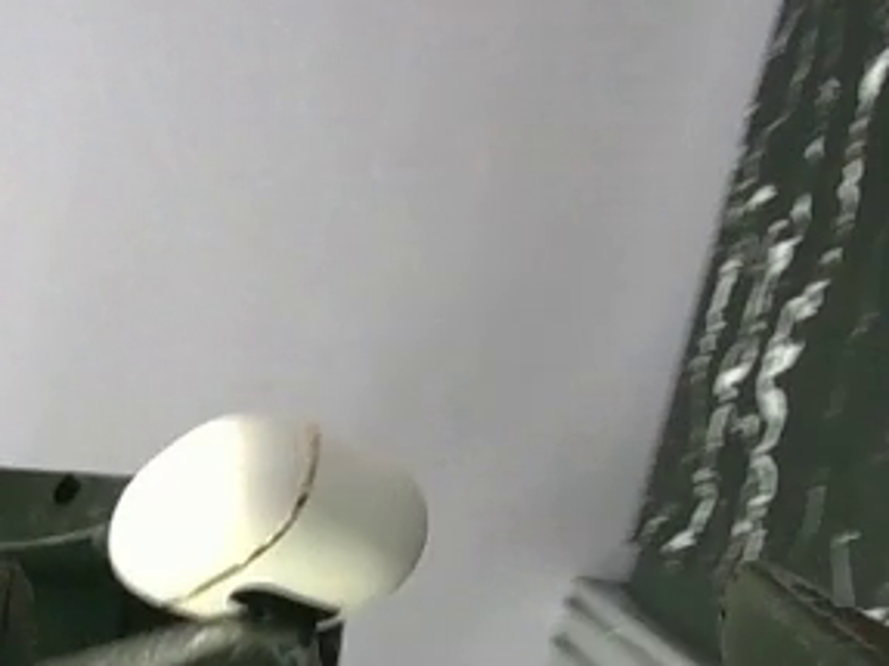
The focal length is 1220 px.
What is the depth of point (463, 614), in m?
0.825
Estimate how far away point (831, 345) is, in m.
0.639
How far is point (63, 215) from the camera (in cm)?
69.5
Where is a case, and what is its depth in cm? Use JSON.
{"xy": [264, 518], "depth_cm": 18.4}
